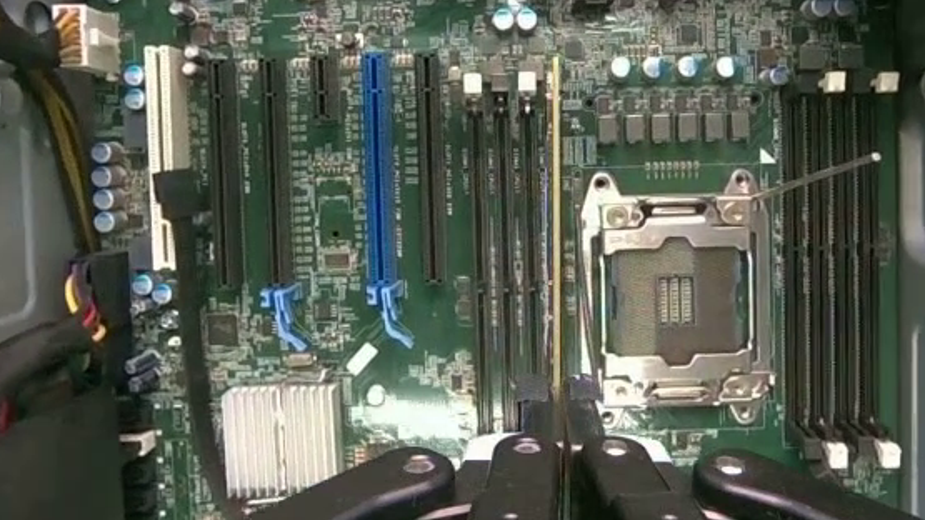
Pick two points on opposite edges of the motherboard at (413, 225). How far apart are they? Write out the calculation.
Real size ≈ 31.6 cm
Edge pixels: (114, 243), (894, 198)
Size in pixels = √((894 − 114)² + (243 − 198)²) = 781 px
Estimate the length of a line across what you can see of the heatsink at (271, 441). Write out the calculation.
Real size ≈ 4.6 cm
Edge pixels: (224, 443), (342, 440)
Size in pixels = √((342 − 224)² + (443 − 440)²) = 118 px
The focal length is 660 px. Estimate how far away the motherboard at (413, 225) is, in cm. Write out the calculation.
Depth = focal length × real size / size in pixels = 660 × 31.6 / 781 = 26.7 cm
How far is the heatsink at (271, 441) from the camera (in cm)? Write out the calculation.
Depth = focal length × real size / size in pixels = 660 × 4.6 / 118 = 25.7 cm
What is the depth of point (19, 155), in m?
0.232
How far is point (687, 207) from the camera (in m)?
0.260
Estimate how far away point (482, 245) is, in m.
0.261
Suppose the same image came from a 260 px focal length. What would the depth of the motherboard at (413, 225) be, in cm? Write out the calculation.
Depth = focal length × real size / size in pixels = 260 × 31.6 / 781 = 10.5 cm
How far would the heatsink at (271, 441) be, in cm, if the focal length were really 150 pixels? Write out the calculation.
Depth = focal length × real size / size in pixels = 150 × 4.6 / 118 = 5.8 cm
